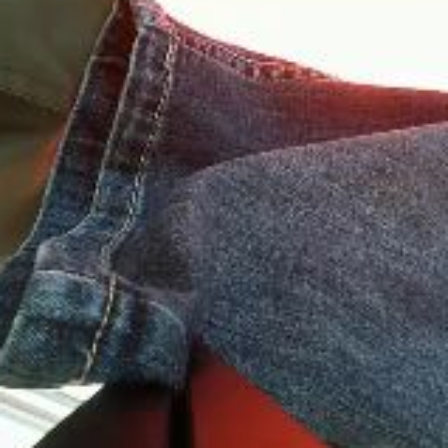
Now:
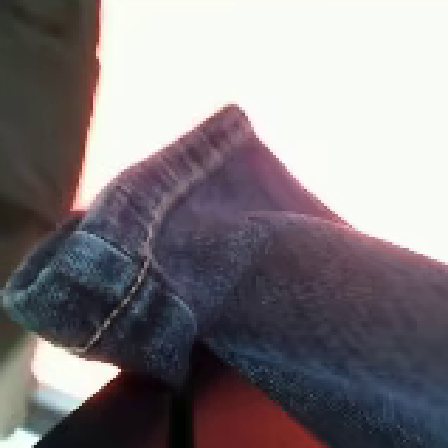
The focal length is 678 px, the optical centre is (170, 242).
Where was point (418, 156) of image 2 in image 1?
out of view
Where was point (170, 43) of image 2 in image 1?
out of view
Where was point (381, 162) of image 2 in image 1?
out of view
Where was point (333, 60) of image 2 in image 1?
out of view
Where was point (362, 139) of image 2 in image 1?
out of view
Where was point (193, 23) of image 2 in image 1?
out of view
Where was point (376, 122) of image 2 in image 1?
out of view
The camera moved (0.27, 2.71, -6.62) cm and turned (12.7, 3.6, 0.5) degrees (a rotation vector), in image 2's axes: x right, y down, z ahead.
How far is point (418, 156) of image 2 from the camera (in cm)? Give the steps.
Match in image 1: out of view, so can't triangulate
Depth by eye ≈ 37.5 cm
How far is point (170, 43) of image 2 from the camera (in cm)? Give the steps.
Match in image 1: out of view, so can't triangulate
Depth by eye ≈ 38.0 cm
